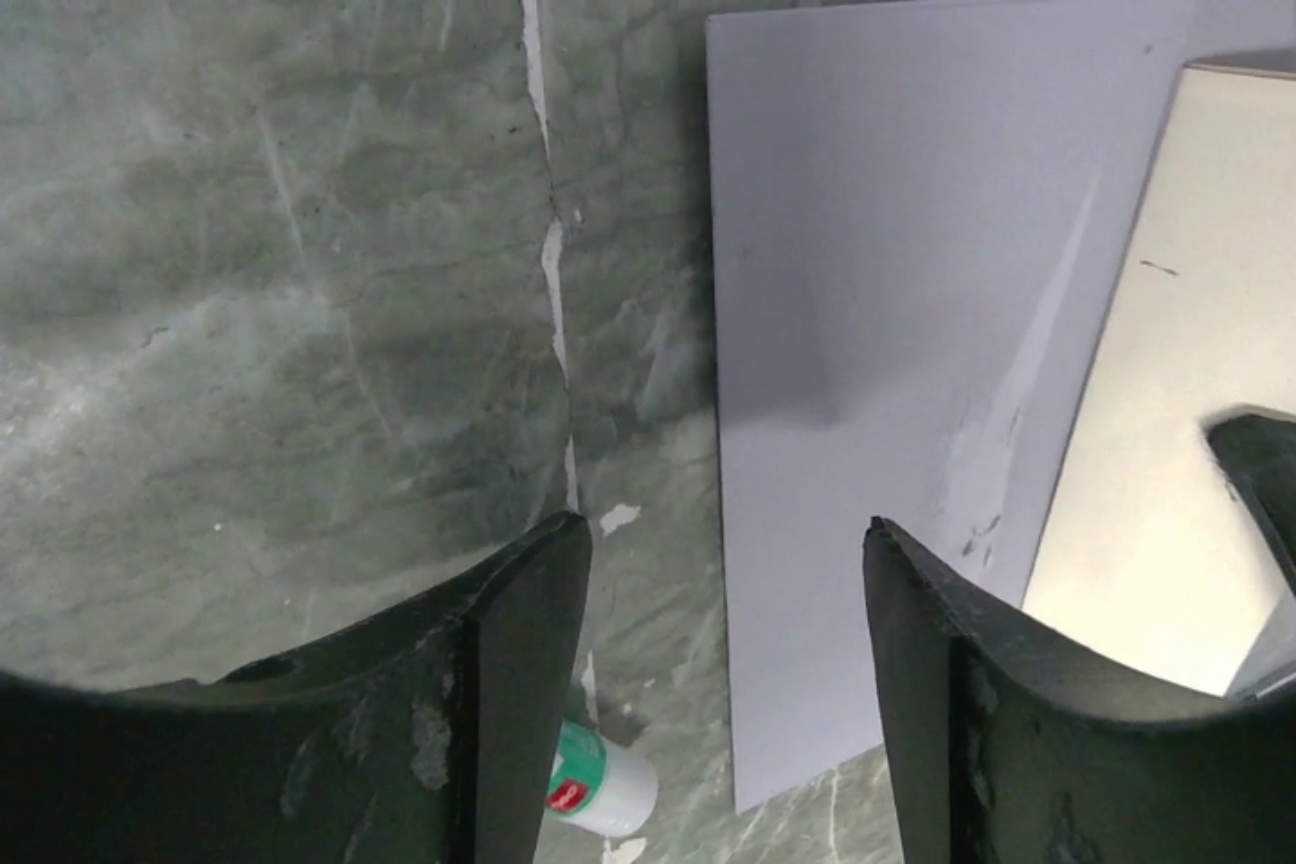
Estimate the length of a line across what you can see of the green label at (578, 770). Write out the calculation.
True size ~ 1.8 cm
Edge pixels: (569, 814), (587, 730)
Size in pixels = sqrt((587 - 569)**2 + (814 - 730)**2) = 86 px
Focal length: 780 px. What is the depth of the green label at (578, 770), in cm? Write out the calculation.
Depth = focal length * true size / size in pixels = 780 * 1.8 / 86 = 16.3 cm
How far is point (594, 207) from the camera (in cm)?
12.5
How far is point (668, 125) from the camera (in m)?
0.124
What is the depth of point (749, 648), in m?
0.204
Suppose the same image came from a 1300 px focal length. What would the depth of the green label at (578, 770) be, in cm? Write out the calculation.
Depth = focal length * true size / size in pixels = 1300 * 1.8 / 86 = 27.2 cm
